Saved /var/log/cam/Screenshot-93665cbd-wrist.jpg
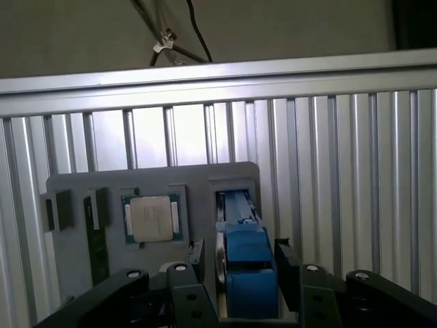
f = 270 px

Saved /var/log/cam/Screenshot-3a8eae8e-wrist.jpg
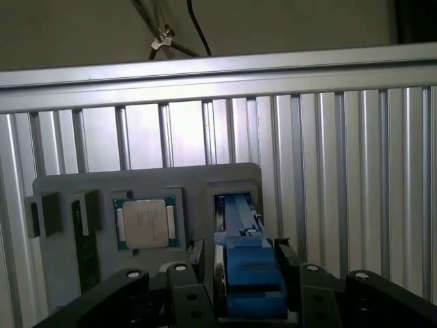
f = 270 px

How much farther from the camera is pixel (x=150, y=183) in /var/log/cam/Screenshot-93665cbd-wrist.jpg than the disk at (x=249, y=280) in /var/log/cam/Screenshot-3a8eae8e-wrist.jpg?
15.7 cm
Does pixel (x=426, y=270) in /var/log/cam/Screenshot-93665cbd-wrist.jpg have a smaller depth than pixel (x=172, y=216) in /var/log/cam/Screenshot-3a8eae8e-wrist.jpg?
no
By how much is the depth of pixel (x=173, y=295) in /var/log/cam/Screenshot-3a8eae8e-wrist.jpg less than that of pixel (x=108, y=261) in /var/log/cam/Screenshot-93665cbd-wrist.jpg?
18.1 cm
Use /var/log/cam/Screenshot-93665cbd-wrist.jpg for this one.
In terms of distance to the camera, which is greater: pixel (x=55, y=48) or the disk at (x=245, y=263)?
pixel (x=55, y=48)
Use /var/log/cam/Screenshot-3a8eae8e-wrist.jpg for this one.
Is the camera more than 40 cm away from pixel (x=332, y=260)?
no
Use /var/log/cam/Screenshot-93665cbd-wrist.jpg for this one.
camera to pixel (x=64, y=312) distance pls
about 7.2 cm
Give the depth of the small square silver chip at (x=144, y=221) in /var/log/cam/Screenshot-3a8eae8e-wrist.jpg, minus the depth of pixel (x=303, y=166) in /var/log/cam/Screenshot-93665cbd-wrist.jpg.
-3.7 cm
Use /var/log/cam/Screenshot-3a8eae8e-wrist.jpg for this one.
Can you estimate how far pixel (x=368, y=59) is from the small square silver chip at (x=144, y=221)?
about 24.3 cm
